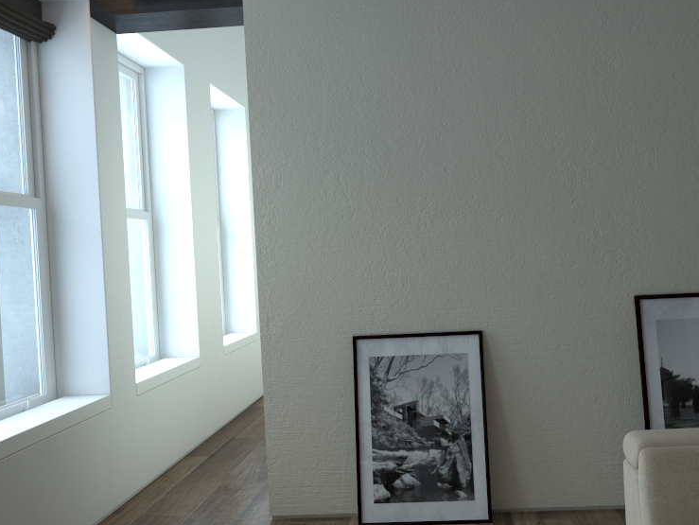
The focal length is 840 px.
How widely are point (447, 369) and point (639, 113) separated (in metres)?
1.69

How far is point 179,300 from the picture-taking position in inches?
268

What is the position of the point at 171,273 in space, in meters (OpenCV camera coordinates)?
(-1.42, 0.09, 6.80)

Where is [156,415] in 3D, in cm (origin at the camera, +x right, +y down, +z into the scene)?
(-130, 104, 575)

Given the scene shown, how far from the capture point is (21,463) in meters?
3.98

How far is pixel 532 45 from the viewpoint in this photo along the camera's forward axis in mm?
4429

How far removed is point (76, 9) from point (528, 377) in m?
3.35

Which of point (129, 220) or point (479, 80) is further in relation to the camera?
point (129, 220)

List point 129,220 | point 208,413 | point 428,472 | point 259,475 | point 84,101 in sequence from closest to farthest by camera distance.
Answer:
point 428,472 < point 84,101 < point 259,475 < point 129,220 < point 208,413

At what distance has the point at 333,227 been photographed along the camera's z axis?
4569 mm

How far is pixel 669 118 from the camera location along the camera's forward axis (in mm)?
4349

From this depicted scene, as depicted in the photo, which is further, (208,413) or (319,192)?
(208,413)

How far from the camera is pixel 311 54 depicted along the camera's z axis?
457cm

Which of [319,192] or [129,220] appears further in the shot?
[129,220]

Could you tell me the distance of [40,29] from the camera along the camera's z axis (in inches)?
192

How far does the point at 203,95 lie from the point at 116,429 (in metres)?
3.27

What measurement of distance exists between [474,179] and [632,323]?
114 cm

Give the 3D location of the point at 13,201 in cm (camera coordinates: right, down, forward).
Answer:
(-183, -33, 469)

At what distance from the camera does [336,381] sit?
15.0ft

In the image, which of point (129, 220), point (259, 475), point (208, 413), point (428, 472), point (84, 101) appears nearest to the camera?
point (428, 472)

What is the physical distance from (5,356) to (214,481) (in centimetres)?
164

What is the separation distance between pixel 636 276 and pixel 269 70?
2.26 m

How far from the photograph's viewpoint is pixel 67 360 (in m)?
5.05
